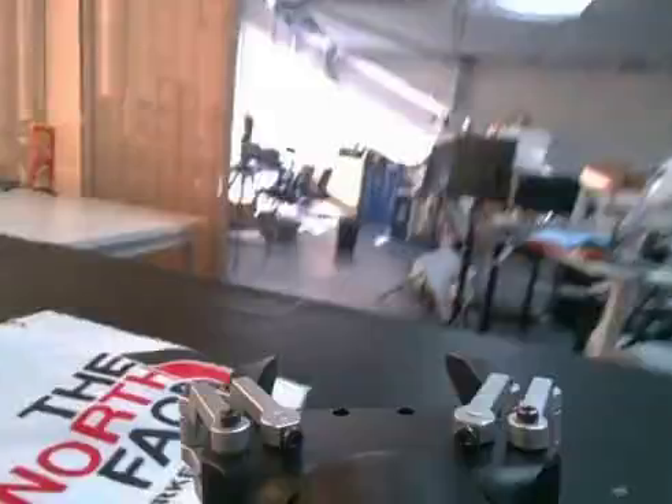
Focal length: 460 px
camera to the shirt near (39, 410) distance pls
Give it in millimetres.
339
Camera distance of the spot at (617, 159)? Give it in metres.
6.519
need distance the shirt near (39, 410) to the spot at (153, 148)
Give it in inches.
57.4
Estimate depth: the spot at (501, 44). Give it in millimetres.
6138
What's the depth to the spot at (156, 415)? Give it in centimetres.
35.3
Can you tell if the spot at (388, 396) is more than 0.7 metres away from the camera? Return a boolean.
false
